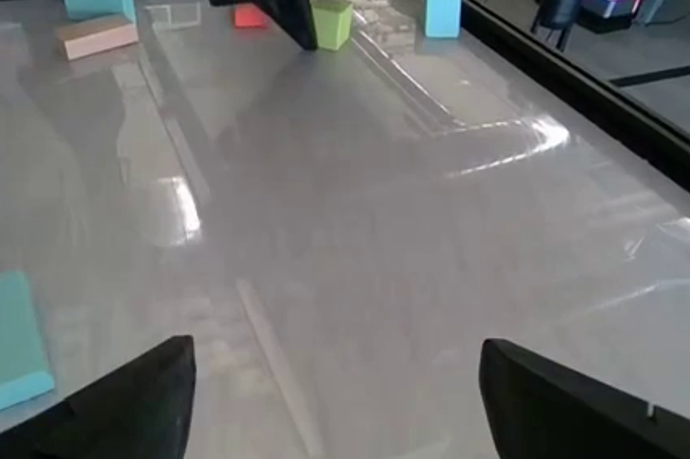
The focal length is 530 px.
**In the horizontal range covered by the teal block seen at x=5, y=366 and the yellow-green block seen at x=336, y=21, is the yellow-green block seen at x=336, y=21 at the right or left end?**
Right.

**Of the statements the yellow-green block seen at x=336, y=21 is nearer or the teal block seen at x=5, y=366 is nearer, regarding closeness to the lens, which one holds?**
The teal block is nearer.

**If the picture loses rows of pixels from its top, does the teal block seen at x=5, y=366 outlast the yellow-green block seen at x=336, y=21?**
Yes.

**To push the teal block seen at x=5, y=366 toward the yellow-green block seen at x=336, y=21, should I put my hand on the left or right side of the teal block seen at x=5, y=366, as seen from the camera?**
Left.

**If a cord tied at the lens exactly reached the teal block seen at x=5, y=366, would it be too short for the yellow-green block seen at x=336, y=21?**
Yes.

